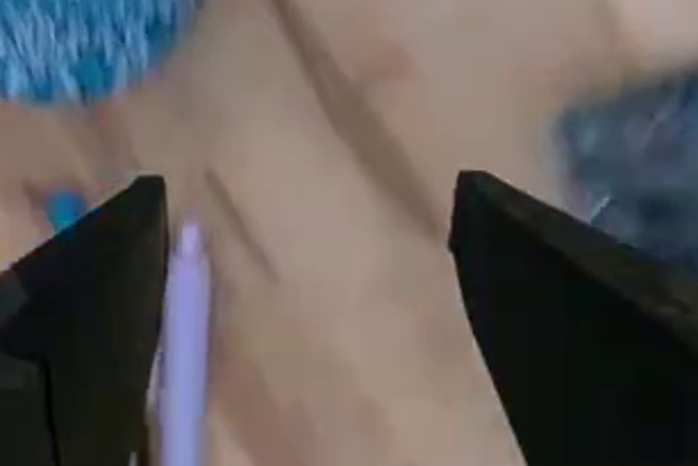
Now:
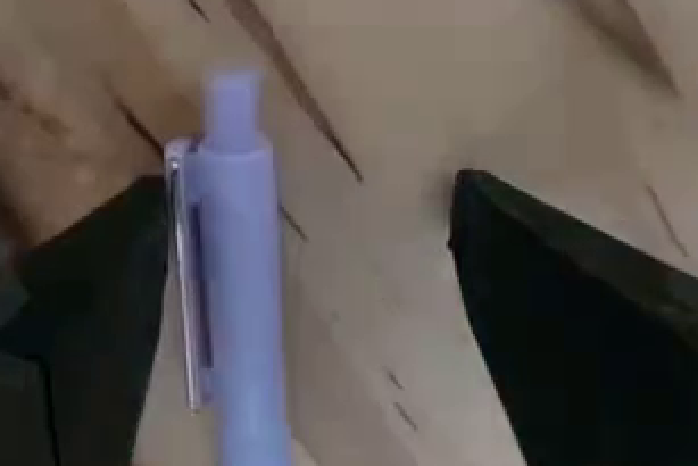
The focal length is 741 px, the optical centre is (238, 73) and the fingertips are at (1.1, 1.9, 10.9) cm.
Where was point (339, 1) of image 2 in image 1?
[265, 181]
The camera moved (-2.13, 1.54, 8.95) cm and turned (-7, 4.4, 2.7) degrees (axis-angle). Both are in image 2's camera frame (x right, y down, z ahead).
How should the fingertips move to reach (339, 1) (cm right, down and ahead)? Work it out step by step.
In image 1: (265, 181)
Lens distortion: small
Corrected for the turn = (265, 181) rotated by (7, -4.4, -2.7) degrees = (211, 90)
Parallax in x = 211 - 339 = -128 px
Pixels from centre = 211 - 238 = -27 px
Depth = (focal length * move right - pixels from centre * move ahead) / parallax = (741 * (-2.13) - (-27) * 8.95) / (-128) = (-1578.33 - (-241.65)) / (-128) = -1336.68 / (-128) = 10.4 cm
Right of the camera = (x - centre x) * depth / focal length = (339 - 238) * 10.4 / 741 = 1.4 cm
Down from the camera = (y - centre y) * depth / focal length = (1 - 73) * 10.4 / 741 = -1.0 cm
From the fingertips = (right, down, depth) - fingertips = (1.4, -1.0, 10.4) - (1.1, 1.9, 10.9) = (0.3, -2.9, -0.5) cm
Would the fingertips close on that exact spot? no
